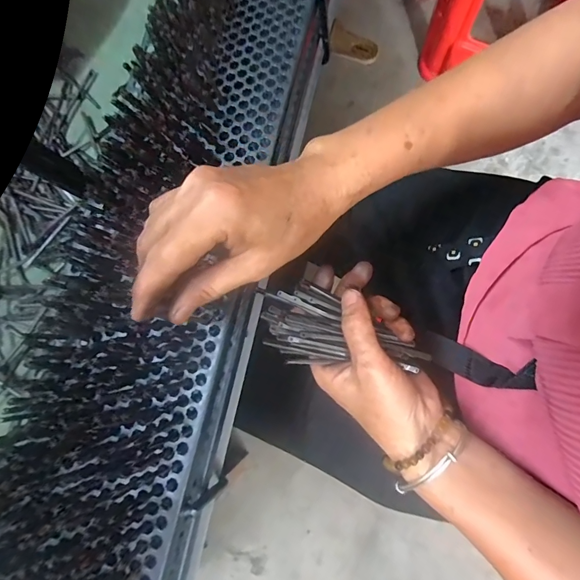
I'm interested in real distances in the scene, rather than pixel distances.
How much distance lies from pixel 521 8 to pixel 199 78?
1321 mm

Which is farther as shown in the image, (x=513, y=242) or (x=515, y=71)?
(x=513, y=242)

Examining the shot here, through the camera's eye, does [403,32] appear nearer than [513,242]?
No

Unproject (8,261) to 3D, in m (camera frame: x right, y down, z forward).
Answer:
(-0.285, -0.032, 0.422)

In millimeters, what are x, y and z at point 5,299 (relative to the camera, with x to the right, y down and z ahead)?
(-283, 7, 417)

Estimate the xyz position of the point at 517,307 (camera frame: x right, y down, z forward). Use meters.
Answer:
(0.184, 0.014, 0.279)

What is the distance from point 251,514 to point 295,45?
0.96m

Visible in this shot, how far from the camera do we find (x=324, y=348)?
0.862ft

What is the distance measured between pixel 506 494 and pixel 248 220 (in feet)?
0.81

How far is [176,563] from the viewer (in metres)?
0.31

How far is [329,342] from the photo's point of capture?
0.861ft

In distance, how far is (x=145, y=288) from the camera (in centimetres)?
20.6

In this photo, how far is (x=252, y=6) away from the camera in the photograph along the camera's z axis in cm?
32.0

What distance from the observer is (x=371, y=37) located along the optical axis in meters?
1.04

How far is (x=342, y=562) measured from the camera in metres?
0.89

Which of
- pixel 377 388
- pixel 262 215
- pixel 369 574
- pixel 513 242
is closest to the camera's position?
pixel 262 215

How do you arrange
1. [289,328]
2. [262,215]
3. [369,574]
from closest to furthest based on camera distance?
[262,215], [289,328], [369,574]

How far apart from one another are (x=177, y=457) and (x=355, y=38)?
1170 millimetres

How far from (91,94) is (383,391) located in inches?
17.78

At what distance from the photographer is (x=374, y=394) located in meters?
0.24

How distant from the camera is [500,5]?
1.07 m

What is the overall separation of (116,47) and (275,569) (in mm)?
1056

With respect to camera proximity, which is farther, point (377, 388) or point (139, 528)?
point (139, 528)
